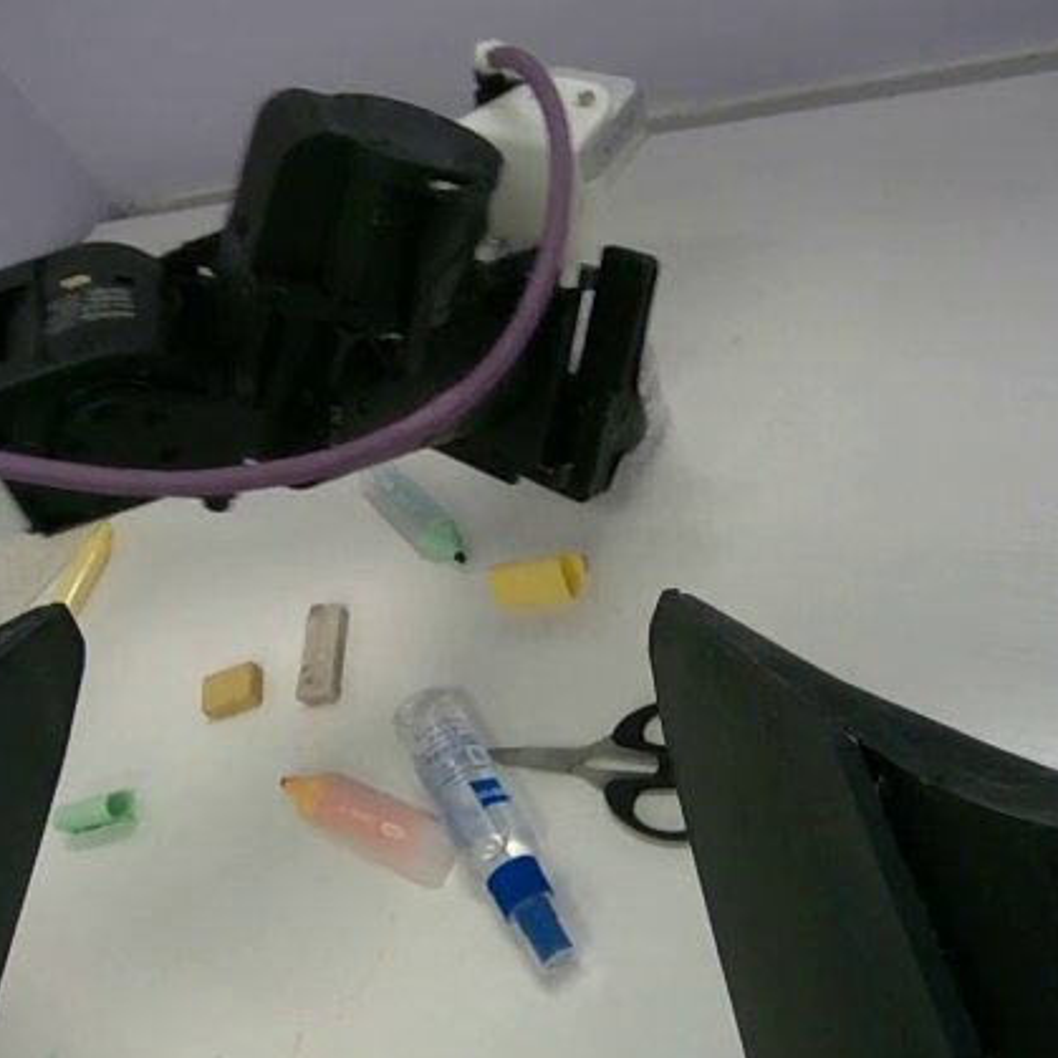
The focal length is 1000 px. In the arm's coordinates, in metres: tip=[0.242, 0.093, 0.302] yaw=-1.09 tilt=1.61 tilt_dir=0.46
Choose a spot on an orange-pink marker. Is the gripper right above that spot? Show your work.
Orange-pink marker: at (374, 824)
Spot straight below the gripper: (783, 1051)
Offset right in the image ≈ -0.150 m
Offset up in the image ≈ 0.108 m
Image right, in the arm's axes = (cos(yaw), sin(yaw)) = (cos(-1.09), sin(-1.09)) = (0.462, -0.887)
Image up, in the arm's axes = (-sin(yaw), cos(yaw)) = (0.887, 0.462)
Move = offset right × image right + offset up × image up = -0.150 × (0.462, -0.887) + 0.108 × (0.887, 0.462) = (0.026, 0.183) m
Target = tip + move = (0.242, 0.093) + (0.026, 0.183) = (0.268, 0.276) m
Distance to move = √(0.026² + 0.183²) = 0.185 m
Lined up (within 0.02 m)? 0.185 ≥ 0.02, so no
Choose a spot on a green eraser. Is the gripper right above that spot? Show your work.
Green eraser: at (82, 816)
Spot straight below the gripper: (783, 1051)
Offset right in the image ≈ -0.324 m
Offset up in the image ≈ 0.146 m
Image right, in the arm's axes = (cos(yaw), sin(yaw)) = (cos(-1.09), sin(-1.09)) = (0.462, -0.887)
Image up, in the arm's axes = (-sin(yaw), cos(yaw)) = (0.887, 0.462)
Move = offset right × image right + offset up × image up = -0.324 × (0.462, -0.887) + 0.146 × (0.887, 0.462) = (-0.020, 0.355) m
Target = tip + move = (0.242, 0.093) + (-0.020, 0.355) = (0.222, 0.448) m
Distance to move = √((-0.020)² + 0.355²) = 0.356 m
Lined up (within 0.02 m)? 0.356 ≥ 0.02, so no
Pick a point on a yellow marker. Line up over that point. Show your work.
Yellow marker: at (536, 582)
Spot straight below the gripper: (783, 1051)
Offset right in the image ≈ -0.058 m
Offset up in the image ≈ 0.203 m
Image right, in the arm's axes = (cos(yaw), sin(yaw)) = (cos(-1.09), sin(-1.09)) = (0.462, -0.887)
Image up, in the arm's axes = (-sin(yaw), cos(yaw)) = (0.887, 0.462)
Move = offset right × image right + offset up × image up = -0.058 × (0.462, -0.887) + 0.203 × (0.887, 0.462) = (0.153, 0.145) m
Target = tip + move = (0.242, 0.093) + (0.153, 0.145) = (0.395, 0.238) m
Distance to move = √(0.153² + 0.145²) = 0.211 m
Lined up before moving (within 0.02 m)? 0.211 ≥ 0.02, so no
